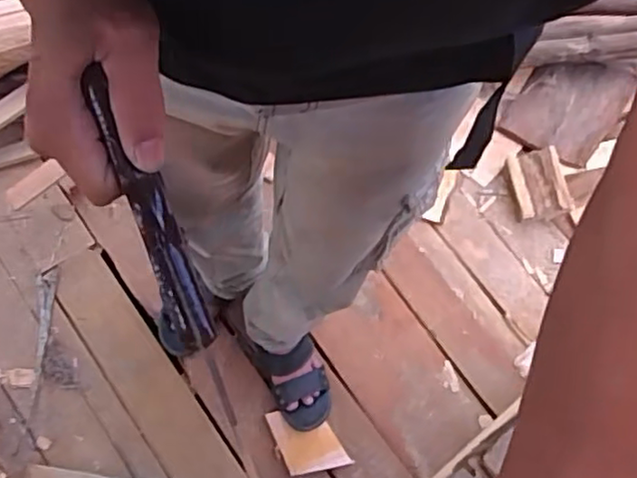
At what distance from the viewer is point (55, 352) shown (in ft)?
3.716

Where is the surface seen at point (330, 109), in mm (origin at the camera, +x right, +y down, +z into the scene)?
(5, -100, 539)

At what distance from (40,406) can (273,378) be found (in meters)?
0.439

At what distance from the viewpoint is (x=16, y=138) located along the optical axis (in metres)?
1.268

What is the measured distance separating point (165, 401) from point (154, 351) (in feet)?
0.323

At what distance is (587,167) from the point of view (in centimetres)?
143.1

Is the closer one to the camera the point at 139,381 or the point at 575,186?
the point at 139,381

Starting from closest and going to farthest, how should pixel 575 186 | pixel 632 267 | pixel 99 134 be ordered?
pixel 632 267 → pixel 99 134 → pixel 575 186

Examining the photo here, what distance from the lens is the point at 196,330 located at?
0.976 ft

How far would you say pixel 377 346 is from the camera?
1259 millimetres

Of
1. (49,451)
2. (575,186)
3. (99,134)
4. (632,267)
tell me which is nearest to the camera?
(632,267)

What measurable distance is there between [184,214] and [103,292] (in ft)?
1.340

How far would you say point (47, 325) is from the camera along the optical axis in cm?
114.9

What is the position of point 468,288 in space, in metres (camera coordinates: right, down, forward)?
(0.280, 0.105, 1.338)

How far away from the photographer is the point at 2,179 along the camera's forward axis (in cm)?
125.1

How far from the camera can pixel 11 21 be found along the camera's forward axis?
1162 mm

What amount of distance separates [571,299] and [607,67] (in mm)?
1333

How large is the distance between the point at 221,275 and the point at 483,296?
0.546 meters

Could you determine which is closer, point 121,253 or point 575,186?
point 121,253

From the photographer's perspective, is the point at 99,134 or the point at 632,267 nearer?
the point at 632,267

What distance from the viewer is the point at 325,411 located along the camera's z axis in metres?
1.178

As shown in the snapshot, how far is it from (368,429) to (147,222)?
98.2cm

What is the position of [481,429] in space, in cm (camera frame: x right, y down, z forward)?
(28.9, 35.3, 121.9)
